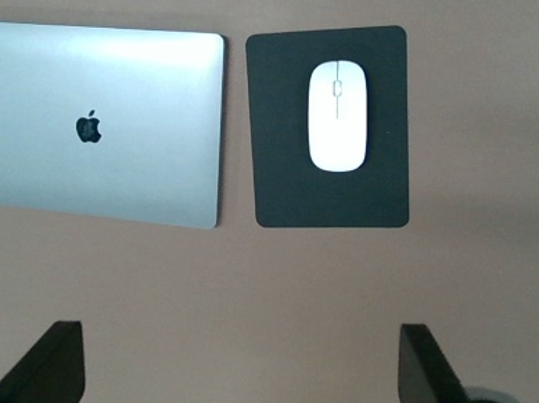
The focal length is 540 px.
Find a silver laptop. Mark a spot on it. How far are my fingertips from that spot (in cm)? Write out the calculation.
Where the fingertips would meet: at (240, 351), depth ≈ 16.4 cm
Silver laptop: at (96, 121), depth ≈ 59.6 cm
Ahead = object depth - fingertip depth = 59.6 - 16.4 = 43.2 cm
Right of the fingertips ≈ -18.8 cm
Down from the fingertips ≈ -9.3 cm
Total distance = √(ahead² + right² + down²) = √(43.2² + (-18.8)² + (-9.3)²) = 48.0 cm
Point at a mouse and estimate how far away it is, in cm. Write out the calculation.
Pixel: (336, 94)
Edge pixels: (337, 61), (337, 171)
Size in pixels = 171 - 61 = 110 px
True size ≈ 11.2 cm
Depth = focal length · true size / size in pixels = 540 · 11.2 / 110 = 55.0 cm
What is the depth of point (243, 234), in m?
0.599
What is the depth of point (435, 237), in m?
0.564
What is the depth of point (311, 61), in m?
0.556
